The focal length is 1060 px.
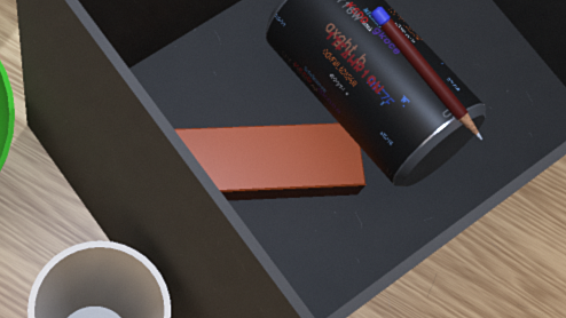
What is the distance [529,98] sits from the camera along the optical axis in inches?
26.92

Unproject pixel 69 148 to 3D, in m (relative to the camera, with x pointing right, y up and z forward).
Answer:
(-0.112, 0.006, 0.554)

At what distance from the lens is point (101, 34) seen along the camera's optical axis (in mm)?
405

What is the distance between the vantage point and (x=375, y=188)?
0.64 metres

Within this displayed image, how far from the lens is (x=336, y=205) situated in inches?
24.98

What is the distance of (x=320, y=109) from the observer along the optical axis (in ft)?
2.14

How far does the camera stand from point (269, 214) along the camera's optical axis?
0.62 meters

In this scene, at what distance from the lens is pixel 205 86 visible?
64.4 centimetres

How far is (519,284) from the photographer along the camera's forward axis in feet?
2.11

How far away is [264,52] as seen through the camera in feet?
2.16
